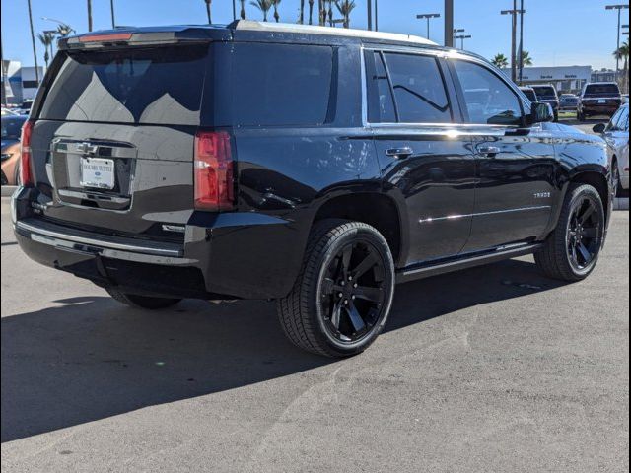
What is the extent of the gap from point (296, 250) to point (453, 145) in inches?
62.0

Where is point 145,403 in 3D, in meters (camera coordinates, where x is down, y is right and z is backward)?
(0.86, -0.88, -3.84)

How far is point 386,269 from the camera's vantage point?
15.3ft

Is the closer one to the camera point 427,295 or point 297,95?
point 297,95

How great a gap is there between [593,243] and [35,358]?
4706 millimetres

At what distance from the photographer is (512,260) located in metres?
7.41

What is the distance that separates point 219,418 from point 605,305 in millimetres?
3367

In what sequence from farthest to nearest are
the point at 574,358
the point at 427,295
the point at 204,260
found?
1. the point at 427,295
2. the point at 574,358
3. the point at 204,260

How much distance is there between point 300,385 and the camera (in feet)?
13.4

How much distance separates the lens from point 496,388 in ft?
13.2

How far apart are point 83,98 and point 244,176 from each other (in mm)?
1221

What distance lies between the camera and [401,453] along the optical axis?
10.8 ft

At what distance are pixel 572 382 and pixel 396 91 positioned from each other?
2.10m

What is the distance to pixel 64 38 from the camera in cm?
454

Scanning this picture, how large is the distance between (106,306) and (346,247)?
2193 mm

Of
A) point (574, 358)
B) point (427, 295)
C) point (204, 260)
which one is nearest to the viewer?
point (204, 260)

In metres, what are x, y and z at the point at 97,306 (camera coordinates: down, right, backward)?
(0.53, -1.65, -5.64)

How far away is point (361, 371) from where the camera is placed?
14.2 feet

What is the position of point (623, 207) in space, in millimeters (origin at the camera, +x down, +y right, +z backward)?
(-427, 4521, -10938)

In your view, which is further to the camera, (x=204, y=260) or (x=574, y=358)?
(x=574, y=358)

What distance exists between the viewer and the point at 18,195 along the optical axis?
15.4ft

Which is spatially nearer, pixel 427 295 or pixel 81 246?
pixel 81 246

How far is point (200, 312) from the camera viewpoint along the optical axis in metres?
5.51
